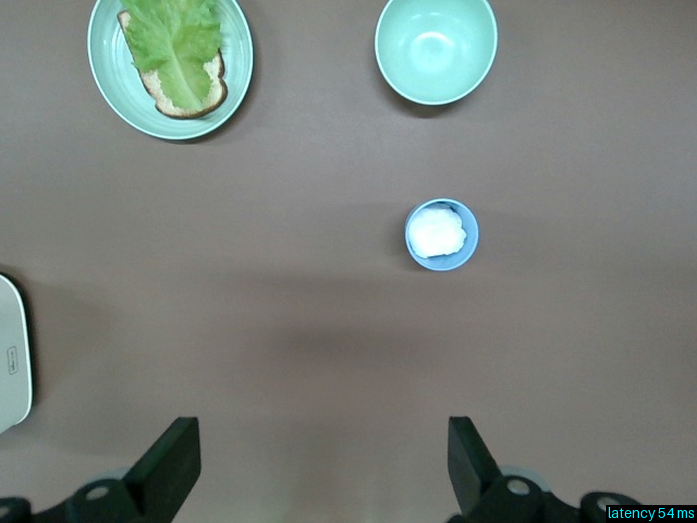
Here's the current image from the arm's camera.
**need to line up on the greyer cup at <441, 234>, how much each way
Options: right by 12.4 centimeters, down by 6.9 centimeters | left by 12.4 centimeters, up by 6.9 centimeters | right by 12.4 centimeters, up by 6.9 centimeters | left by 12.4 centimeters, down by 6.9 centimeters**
right by 12.4 centimeters, up by 6.9 centimeters

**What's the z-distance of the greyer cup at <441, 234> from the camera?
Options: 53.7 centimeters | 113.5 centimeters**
53.7 centimeters

